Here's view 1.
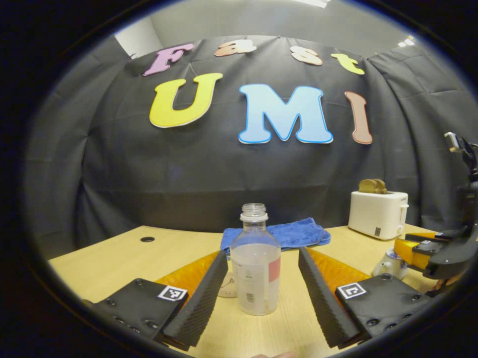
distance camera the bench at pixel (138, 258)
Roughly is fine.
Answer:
Around 0.35 m.
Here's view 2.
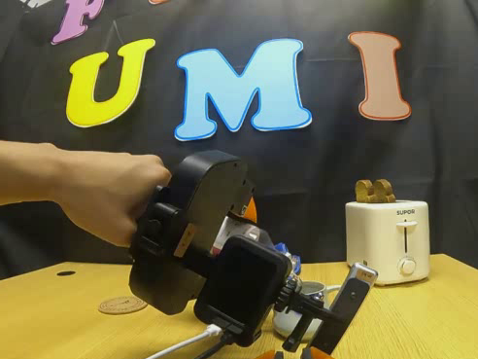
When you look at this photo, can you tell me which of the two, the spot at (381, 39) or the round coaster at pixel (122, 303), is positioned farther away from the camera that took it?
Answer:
Looks like the spot at (381, 39).
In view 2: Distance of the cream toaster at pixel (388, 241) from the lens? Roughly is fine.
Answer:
Close to 0.48 m.
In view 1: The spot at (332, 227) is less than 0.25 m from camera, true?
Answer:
no
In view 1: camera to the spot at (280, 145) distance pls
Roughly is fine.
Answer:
I'd estimate 0.58 m.
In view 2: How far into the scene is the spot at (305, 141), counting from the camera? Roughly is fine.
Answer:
The spot at (305, 141) sits about 0.75 m away.
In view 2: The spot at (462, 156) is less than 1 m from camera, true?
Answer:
yes
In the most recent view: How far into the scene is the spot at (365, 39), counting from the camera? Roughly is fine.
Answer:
Maybe 0.76 m.
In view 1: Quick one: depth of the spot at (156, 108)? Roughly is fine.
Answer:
About 0.62 m from the camera.
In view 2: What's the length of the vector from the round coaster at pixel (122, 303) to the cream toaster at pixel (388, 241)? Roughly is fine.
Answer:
About 0.49 m, straight-line.
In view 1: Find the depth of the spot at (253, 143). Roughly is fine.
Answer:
0.58 m.
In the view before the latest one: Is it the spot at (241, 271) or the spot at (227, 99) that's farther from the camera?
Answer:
the spot at (227, 99)
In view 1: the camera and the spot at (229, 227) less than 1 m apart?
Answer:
yes
